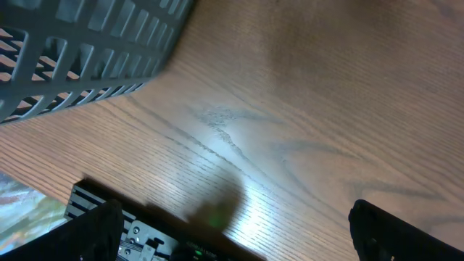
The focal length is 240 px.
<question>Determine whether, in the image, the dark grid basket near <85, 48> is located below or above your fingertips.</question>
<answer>Above.</answer>
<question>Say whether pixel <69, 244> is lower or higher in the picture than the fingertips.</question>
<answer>Lower.</answer>
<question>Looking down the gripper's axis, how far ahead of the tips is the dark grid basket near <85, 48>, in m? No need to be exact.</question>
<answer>Approx. 0.09 m.</answer>
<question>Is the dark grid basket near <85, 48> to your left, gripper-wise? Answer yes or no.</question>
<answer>Yes</answer>
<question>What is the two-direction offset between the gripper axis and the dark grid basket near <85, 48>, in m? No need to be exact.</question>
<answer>0.10 m left, 0.05 m up.</answer>
